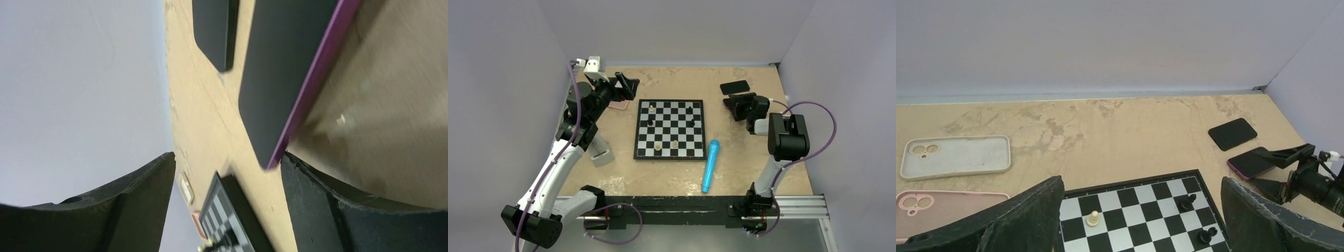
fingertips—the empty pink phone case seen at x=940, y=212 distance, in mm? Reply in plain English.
424mm.
